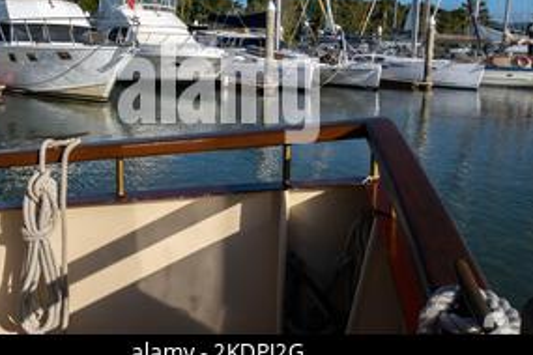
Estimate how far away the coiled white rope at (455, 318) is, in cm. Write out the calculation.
Endpoints: (418, 315), (521, 316)
Real size ≈ 23.3 cm
Apparent size = √((521 - 418)² + (316 - 315)²) = 103 px
Focal length ≈ 630 px
Distance from the camera = focal length · real size / apparent size = 630 · 23.3 / 103 = 142.5 cm
